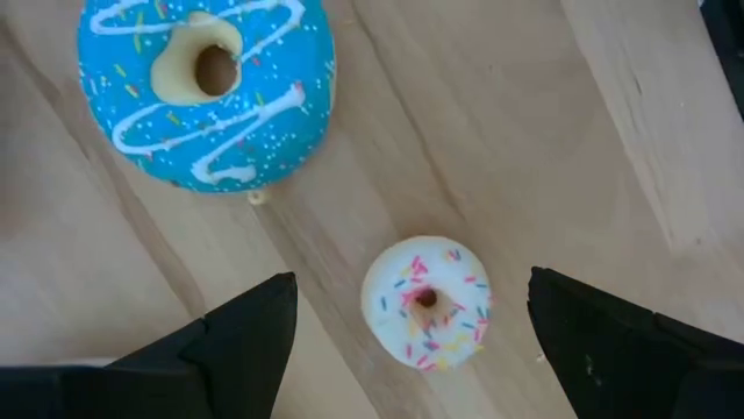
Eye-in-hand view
> If the box drawn around the tiny donut at (424, 289) is expanded until it covers the blue donut at (228, 144) too, which vertical edge of the box stays where it was, the left or right one?
right
> To carry something from the tiny donut at (424, 289) over to the blue donut at (228, 144), which direction in the camera image does the arm travel, right or left?
left
